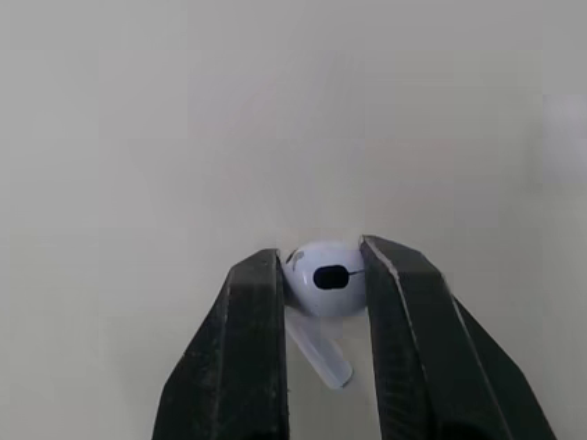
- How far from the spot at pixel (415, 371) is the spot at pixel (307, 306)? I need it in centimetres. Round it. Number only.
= 3
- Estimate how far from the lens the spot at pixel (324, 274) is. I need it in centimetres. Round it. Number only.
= 10
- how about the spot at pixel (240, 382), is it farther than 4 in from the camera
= No
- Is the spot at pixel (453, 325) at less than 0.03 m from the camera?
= No
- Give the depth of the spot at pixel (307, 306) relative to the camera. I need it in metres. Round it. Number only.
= 0.10
